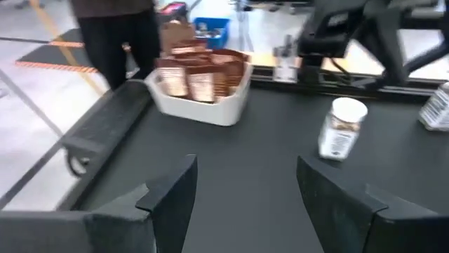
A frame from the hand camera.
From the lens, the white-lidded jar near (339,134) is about 36 cm away.
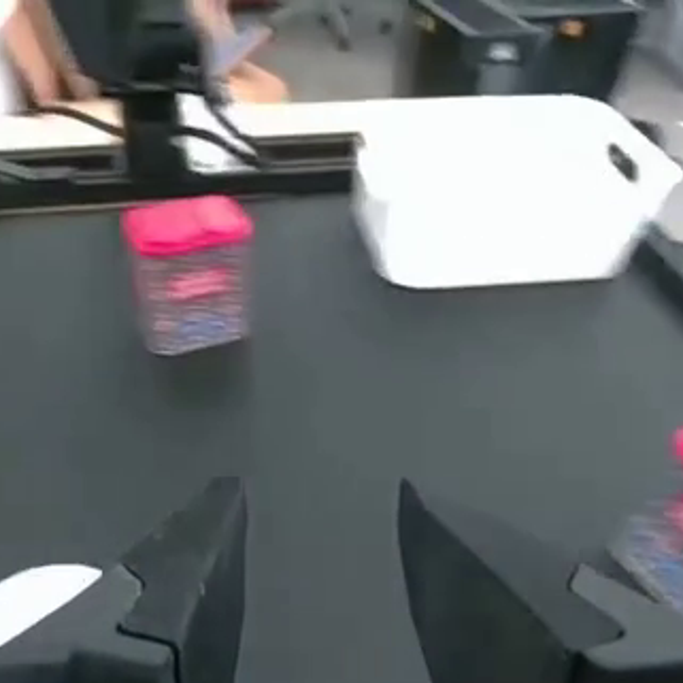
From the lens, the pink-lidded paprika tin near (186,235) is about 39 cm away.
